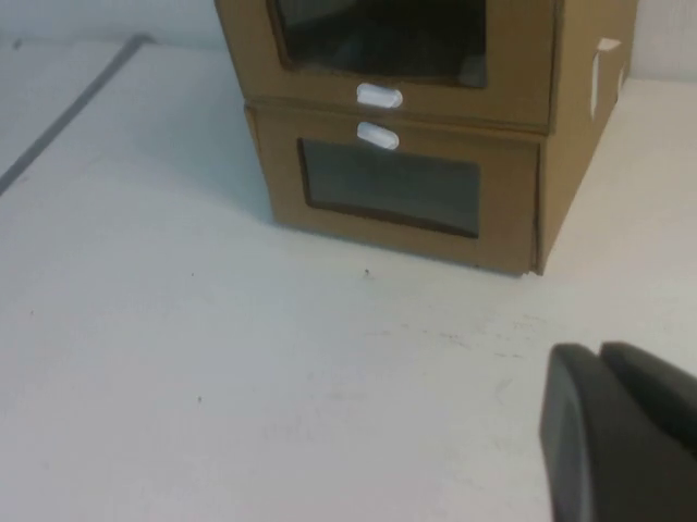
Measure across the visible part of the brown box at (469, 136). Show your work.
Real span ≈ 32.6 cm
Endpoints: (255, 136), (599, 136)
Apparent span = 599 - 255 = 344 px
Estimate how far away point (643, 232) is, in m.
0.58
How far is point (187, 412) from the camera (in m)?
0.53
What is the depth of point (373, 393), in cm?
51.3
